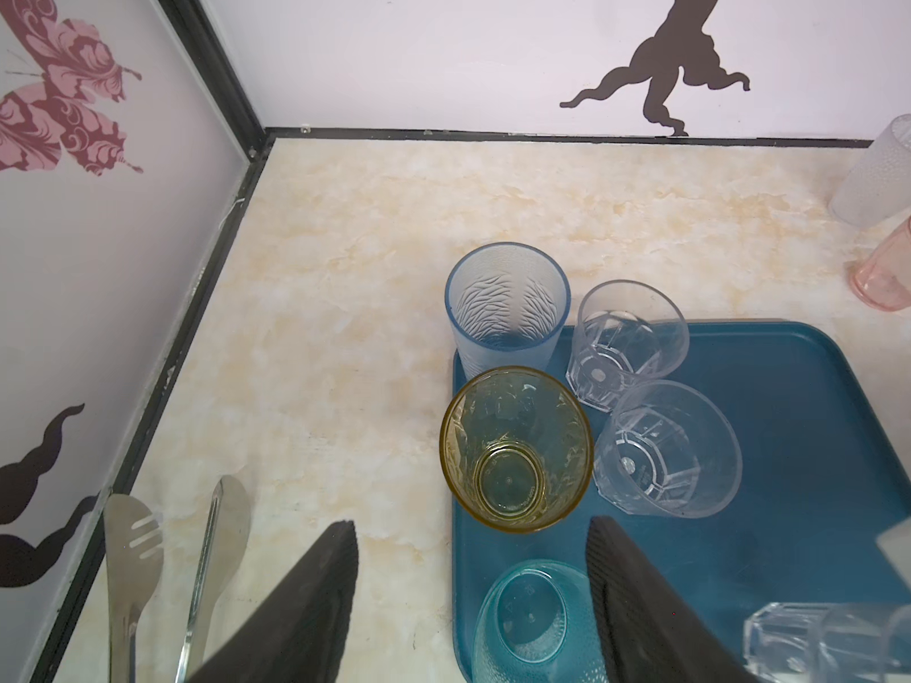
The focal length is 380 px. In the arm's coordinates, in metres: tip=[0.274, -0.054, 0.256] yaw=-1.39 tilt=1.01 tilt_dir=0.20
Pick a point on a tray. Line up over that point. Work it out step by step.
Tray: at (787, 546)
Spot straight below the gripper: (474, 564)
Offset right in the picture ≈ 0.249 m
Offset up in the picture ≈ 0.009 m
Picture right, in the arm's axes = (cos(yaw), sin(yaw)) = (cos(-1.39), sin(-1.39)) = (0.180, -0.984)
Picture up, in the arm's axes = (-sin(yaw), cos(yaw)) = (0.984, 0.180)
Move = offset right · picture right + offset up · picture up = 0.249 · (0.180, -0.984) + 0.009 · (0.984, 0.180) = (0.054, -0.243) m
New position = tip + move = (0.274, -0.054) + (0.054, -0.243) = (0.328, -0.297) m
Length of the move = √(0.054² + (-0.243)²) = 0.249 m
Lined up to begin with (within 0.02 m)? 0.249 ≥ 0.02, so no
